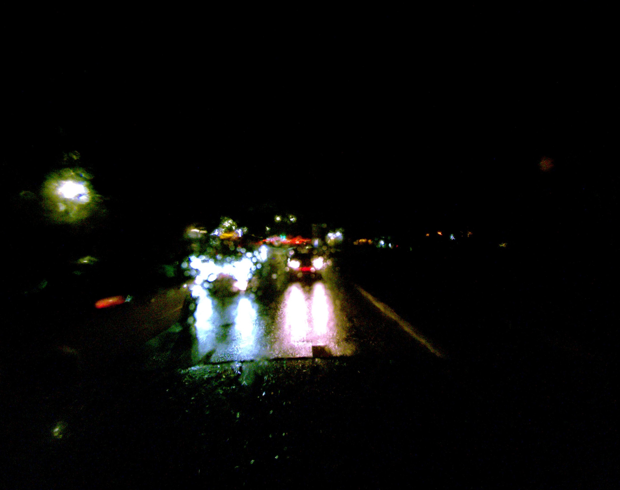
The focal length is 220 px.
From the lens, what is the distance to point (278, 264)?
720 inches

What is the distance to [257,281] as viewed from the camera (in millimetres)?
10289

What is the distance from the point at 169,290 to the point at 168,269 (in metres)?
0.50

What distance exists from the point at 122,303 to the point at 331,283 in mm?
7290

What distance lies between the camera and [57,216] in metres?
10.3

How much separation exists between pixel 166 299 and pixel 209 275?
4.55m

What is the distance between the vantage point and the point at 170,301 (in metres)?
3.73

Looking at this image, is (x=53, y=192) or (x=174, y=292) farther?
(x=53, y=192)

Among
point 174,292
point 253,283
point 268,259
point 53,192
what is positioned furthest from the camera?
point 268,259

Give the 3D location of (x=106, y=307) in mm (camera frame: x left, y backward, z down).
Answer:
(2581, -2750, 751)

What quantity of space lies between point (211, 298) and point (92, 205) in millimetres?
10382

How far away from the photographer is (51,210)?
10081 millimetres

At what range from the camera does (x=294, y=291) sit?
8079 millimetres

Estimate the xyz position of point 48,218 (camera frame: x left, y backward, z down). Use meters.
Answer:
(12.01, -9.94, -1.30)

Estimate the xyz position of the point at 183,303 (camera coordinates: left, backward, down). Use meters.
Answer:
(2.45, -4.19, 1.08)

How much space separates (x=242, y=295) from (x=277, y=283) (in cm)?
220

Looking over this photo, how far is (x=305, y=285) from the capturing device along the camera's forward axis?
34.3 feet

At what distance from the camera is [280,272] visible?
1355 cm

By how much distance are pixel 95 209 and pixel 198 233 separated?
1154 cm

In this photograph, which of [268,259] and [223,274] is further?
[268,259]

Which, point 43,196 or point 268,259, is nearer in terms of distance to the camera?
point 43,196

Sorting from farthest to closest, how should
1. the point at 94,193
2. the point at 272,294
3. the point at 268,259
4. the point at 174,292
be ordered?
the point at 268,259, the point at 94,193, the point at 272,294, the point at 174,292

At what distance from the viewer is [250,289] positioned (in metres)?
8.72
